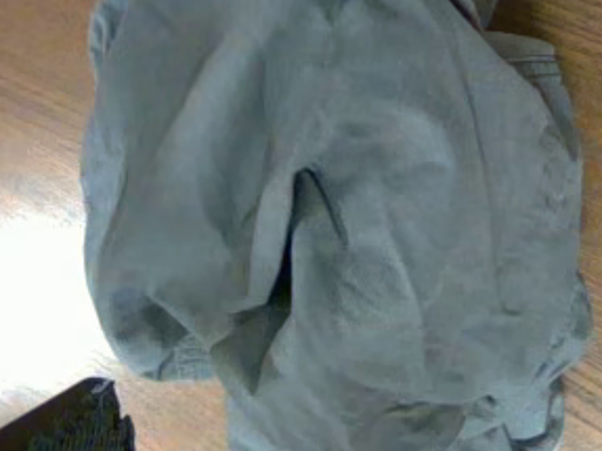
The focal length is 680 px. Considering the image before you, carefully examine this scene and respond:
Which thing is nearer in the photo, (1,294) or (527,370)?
(527,370)

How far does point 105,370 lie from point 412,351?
11.52 inches

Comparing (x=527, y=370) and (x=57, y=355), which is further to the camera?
(x=57, y=355)

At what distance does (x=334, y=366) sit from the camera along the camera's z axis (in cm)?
26.4

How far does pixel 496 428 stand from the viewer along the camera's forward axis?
30.8 cm

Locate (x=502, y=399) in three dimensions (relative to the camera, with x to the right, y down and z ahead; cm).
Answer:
(8.7, 7.4, 29.0)

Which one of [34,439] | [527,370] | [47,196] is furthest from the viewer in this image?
[47,196]

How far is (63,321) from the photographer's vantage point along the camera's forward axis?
50.4cm

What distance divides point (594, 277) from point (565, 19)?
0.13 metres

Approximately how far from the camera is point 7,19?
0.51m

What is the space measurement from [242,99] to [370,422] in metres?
0.14

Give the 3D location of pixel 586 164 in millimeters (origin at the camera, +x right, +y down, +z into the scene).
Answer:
(144, -30, 327)

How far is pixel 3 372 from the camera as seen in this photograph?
538 mm

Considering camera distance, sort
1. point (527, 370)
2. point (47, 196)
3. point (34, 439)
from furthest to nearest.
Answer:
point (47, 196)
point (527, 370)
point (34, 439)

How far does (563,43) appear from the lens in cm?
32.6

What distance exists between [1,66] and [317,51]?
13.17 inches

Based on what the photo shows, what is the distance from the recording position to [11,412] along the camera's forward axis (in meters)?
0.54

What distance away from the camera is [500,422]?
0.31 meters

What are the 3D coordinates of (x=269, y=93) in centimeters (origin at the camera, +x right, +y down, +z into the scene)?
(-1.2, -5.4, 27.7)

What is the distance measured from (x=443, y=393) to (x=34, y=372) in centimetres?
35.3

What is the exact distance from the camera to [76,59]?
478 mm

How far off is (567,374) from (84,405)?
1.006 ft
